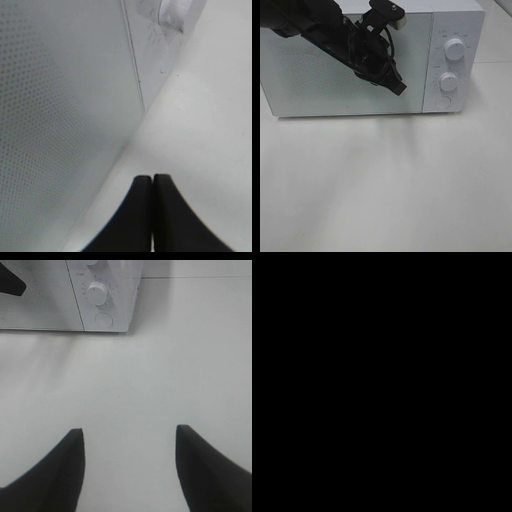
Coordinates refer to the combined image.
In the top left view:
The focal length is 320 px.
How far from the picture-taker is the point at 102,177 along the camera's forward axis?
27.5 centimetres

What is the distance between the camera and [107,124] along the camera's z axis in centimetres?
23.5

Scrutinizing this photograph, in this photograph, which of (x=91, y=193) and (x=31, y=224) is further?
(x=91, y=193)

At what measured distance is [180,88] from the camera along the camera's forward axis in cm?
30.7

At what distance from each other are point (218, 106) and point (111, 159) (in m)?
0.11

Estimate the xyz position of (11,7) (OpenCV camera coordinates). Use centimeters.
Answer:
(-4.1, -4.3, 12.0)

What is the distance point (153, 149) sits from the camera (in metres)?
0.29

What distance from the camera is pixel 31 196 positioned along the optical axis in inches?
7.18

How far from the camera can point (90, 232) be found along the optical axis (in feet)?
0.90

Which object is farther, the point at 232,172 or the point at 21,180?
the point at 232,172

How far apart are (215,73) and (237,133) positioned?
0.06m

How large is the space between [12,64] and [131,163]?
0.573ft

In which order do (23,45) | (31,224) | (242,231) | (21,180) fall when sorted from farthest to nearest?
(242,231)
(31,224)
(21,180)
(23,45)

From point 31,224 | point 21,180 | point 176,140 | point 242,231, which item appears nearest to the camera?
point 21,180

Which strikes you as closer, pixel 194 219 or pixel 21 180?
pixel 194 219

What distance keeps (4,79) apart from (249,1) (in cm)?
29.2

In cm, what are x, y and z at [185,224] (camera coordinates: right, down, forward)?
(1.5, 2.5, 8.3)

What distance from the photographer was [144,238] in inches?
3.06

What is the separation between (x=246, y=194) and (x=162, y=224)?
0.674 feet

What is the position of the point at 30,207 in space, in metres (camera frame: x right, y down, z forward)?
(-0.052, 0.045, 0.186)

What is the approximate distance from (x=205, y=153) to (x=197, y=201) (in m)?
0.04

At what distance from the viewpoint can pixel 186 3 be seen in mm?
238

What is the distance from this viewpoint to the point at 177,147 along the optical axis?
0.945 ft
